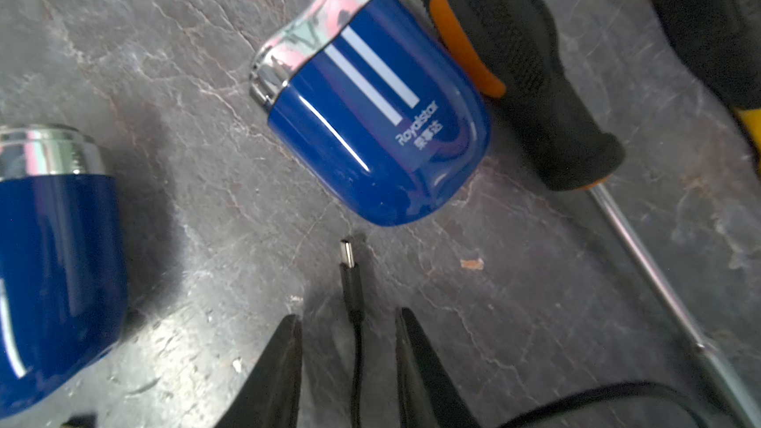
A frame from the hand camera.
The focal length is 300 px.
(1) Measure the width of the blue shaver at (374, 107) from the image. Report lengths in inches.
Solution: 2.6 inches
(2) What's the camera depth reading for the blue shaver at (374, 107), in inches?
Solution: 3.3 inches
